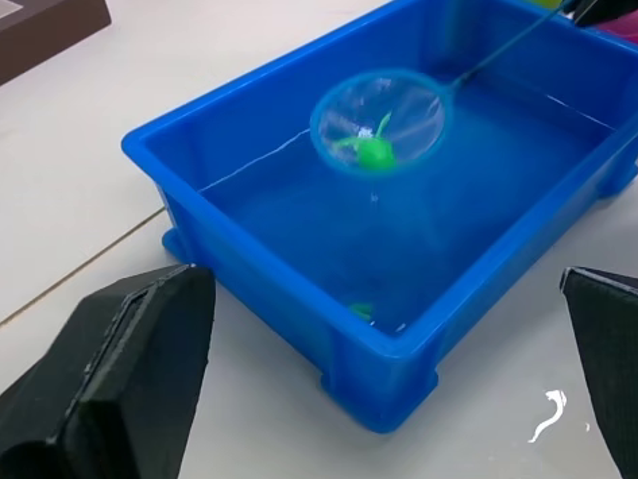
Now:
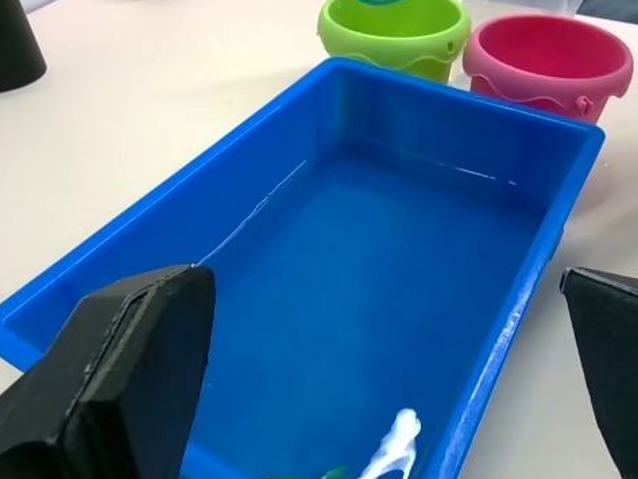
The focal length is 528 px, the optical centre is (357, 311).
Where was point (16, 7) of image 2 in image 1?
out of view
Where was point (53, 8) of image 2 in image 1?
out of view
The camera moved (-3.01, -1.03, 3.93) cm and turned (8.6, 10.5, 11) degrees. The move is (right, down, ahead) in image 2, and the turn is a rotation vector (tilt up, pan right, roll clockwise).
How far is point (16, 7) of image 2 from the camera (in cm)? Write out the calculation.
Match in image 1: out of view, so can't triangulate
Estimated depth: about 47.4 cm
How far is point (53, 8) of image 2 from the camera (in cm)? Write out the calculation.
Match in image 1: out of view, so can't triangulate
Estimated depth: about 63.1 cm
